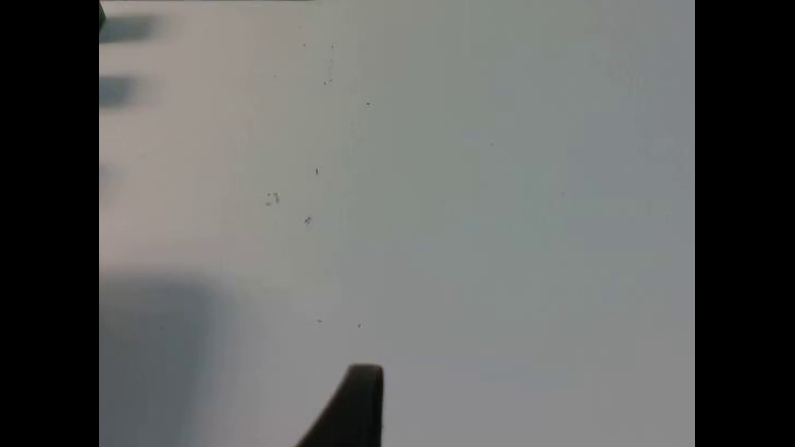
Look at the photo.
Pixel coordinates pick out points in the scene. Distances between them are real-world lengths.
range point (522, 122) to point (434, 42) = 146 mm
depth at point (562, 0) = 728 mm
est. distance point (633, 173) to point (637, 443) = 238 mm
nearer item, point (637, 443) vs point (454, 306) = point (637, 443)
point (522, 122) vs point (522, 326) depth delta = 146 mm
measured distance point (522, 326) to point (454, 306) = 48 mm
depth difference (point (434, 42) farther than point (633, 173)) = 131 mm
